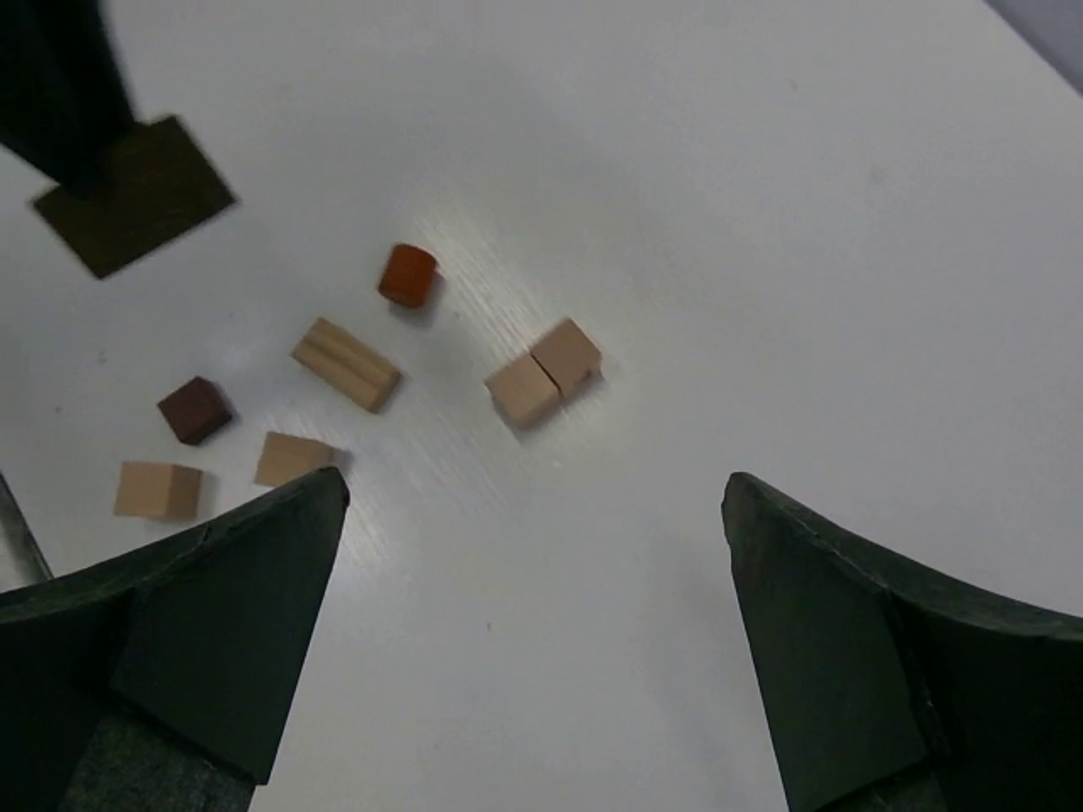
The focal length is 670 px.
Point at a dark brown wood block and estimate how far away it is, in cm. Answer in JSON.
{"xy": [163, 190], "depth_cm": 19.4}
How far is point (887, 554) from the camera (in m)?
0.096
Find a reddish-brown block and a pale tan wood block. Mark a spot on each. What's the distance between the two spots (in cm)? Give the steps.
Reddish-brown block: pixel (408, 279), depth ≈ 38.9 cm
Pale tan wood block: pixel (525, 393), depth ≈ 36.9 cm
Gap in the image plane ≈ 9.6 cm
Depth gap = 38.9 - 36.9 = 2.0 cm
Total distance = sqrt(gap in the image plane^2 + depth gap^2) = sqrt(9.6^2 + 2.0^2) = 9.8 cm
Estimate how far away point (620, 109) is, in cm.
43.8
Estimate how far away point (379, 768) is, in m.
0.356
